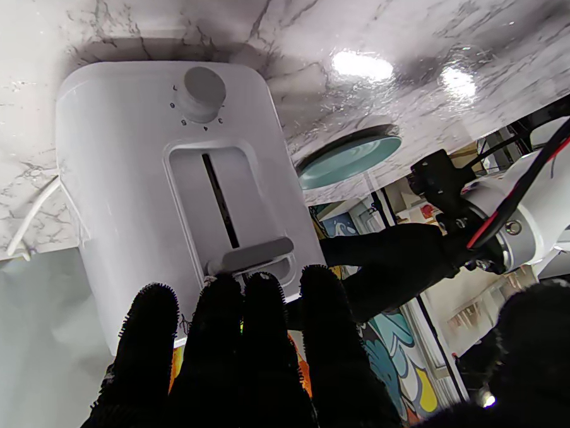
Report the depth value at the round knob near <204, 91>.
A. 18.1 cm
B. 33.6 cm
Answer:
A. 18.1 cm
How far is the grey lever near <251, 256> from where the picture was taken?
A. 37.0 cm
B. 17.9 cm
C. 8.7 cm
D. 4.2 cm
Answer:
B. 17.9 cm
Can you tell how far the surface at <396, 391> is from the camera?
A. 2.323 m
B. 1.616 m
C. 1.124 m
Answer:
C. 1.124 m
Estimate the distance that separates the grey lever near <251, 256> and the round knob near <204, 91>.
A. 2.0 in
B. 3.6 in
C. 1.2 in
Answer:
B. 3.6 in
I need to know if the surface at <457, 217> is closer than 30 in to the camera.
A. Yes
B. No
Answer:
A. Yes
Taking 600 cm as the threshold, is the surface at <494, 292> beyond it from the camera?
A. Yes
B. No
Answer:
B. No
